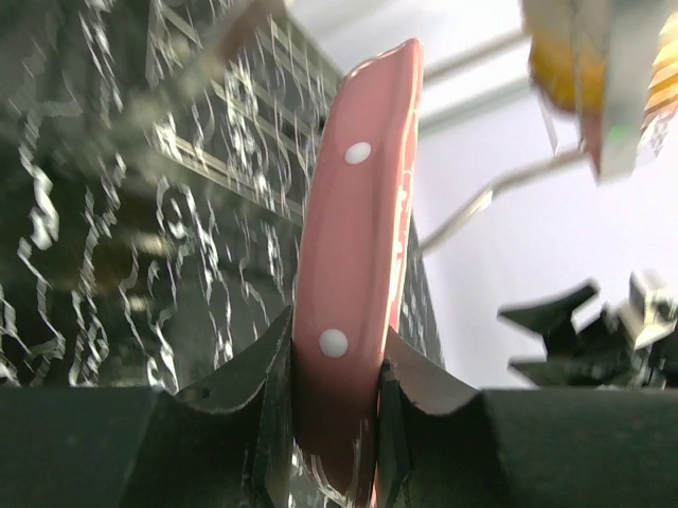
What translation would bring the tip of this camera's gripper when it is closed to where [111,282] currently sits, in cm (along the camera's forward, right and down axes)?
(15.2, -16.6, -0.1)

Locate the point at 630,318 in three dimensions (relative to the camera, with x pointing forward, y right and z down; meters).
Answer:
(0.466, 0.331, 0.069)

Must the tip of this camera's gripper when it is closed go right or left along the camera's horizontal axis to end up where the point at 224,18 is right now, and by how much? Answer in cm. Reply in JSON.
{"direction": "left", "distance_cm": 5.9}

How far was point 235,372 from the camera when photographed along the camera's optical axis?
82 millimetres

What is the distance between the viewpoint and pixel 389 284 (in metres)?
0.096

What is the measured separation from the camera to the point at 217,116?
0.456m

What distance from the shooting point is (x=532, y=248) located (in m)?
0.896

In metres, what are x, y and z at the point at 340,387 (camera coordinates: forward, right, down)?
(0.096, 0.000, 0.030)

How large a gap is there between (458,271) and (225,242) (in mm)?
678

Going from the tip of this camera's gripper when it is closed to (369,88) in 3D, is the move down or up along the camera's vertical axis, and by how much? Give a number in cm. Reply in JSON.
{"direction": "up", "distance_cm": 6.3}

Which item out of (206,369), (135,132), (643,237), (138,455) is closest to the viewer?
(138,455)

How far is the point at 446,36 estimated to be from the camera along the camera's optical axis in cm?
75.7

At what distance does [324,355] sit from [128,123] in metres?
0.221

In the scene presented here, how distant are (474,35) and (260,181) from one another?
54.6cm

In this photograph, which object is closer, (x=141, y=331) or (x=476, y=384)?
(x=141, y=331)

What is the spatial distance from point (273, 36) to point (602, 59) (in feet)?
1.491

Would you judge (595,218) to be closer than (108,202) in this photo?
No

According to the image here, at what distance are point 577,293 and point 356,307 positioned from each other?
1.700 ft

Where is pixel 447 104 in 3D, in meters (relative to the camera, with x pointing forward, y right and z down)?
(0.990, 0.258, -0.370)

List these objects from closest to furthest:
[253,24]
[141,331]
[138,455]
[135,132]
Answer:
[138,455] → [253,24] → [135,132] → [141,331]

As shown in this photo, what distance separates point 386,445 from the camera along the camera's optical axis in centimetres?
7.4

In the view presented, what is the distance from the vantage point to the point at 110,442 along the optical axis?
31 millimetres

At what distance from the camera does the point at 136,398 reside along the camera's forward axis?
0.033 m

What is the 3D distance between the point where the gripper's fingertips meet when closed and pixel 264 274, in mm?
320

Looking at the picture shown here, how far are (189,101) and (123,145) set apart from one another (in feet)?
0.183

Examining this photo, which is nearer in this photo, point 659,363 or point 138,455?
point 138,455

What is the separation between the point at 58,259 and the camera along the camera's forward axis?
273 millimetres
